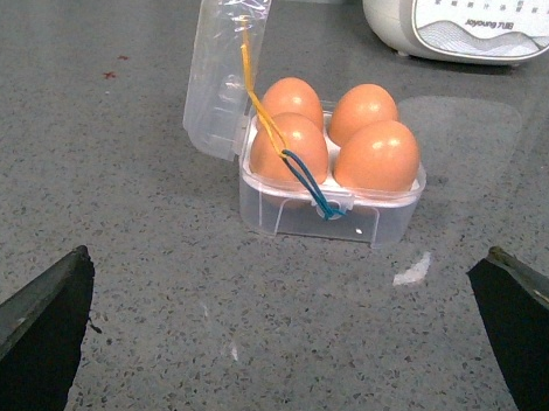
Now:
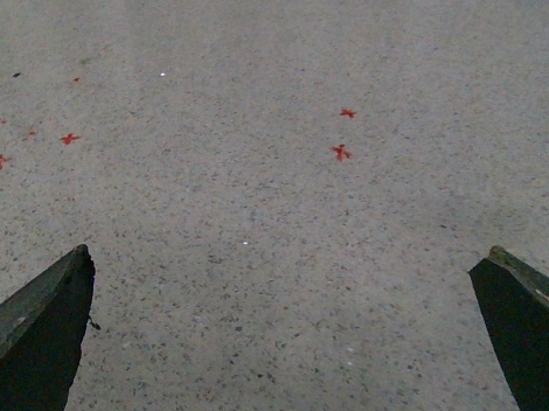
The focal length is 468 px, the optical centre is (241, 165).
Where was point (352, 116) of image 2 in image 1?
[126, 59]
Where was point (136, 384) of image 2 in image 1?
out of view
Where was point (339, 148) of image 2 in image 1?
[109, 74]
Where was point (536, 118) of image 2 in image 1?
[262, 61]
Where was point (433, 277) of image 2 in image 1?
[151, 128]
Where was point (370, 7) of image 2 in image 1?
[168, 10]
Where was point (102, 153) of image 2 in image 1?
out of view
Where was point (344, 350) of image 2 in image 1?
[68, 161]
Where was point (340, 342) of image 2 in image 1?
[67, 158]
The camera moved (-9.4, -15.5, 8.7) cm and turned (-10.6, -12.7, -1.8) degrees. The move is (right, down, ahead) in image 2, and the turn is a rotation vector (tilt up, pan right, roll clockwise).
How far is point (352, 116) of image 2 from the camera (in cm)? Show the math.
Match in image 1: (126, 59)
Lens distortion: small
With the camera's turn undone = (126, 59) rotated by (10.6, 12.7, 1.8) degrees = (233, -35)
Parallax in y = -35 - 116 = -151 px
Pixels from centre = -35 - 165 = -200 px
Depth = (focal length * move down - pixels from centre * move ahead) / parallax = (468 * (-15.5) - (-200) * 8.7) / (-151) = (-7254 - (-1740)) / (-151) = -5514 / (-151) = 36.5 cm
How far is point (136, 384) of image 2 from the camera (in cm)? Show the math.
Match in image 1: out of view, so can't triangulate
Depth ~ 22.4 cm
